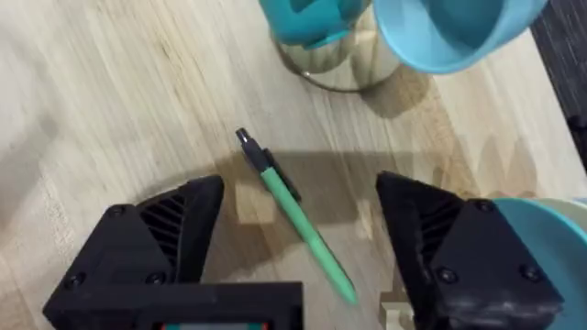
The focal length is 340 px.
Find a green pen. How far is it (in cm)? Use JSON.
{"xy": [258, 157], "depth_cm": 22.7}
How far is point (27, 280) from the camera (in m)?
0.22
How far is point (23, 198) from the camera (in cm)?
22.1
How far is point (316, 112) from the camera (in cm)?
23.9
